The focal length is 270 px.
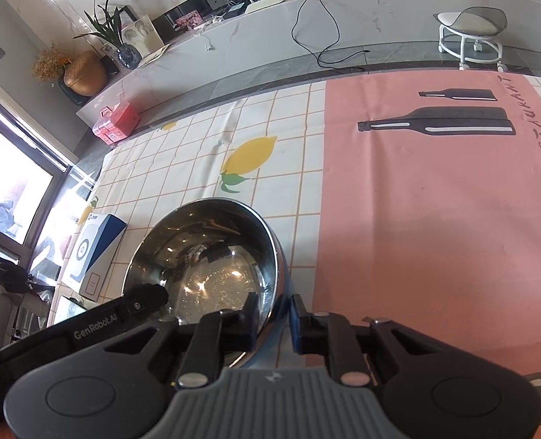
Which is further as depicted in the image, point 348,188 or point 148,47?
point 148,47

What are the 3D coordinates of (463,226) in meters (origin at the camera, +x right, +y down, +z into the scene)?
(0.149, 0.003, 0.177)

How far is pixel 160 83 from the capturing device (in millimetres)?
1418

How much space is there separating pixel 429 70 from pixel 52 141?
95.96 inches

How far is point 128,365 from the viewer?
0.055 meters

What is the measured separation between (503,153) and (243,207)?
0.243m

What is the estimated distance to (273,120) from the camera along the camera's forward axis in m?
0.323

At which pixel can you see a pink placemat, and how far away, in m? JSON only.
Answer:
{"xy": [427, 215], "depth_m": 0.194}

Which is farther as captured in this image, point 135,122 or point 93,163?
point 93,163

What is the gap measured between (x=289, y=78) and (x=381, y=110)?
980mm

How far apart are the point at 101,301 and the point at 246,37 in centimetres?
129.6

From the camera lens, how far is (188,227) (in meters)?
0.187

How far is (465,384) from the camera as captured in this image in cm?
4.4

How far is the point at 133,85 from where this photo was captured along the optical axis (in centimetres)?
143.2

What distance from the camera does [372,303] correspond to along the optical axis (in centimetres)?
18.0

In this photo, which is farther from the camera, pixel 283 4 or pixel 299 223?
pixel 283 4

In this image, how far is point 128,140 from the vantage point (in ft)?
5.064

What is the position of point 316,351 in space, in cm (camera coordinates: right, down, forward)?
(1.6, 4.6, 8.9)
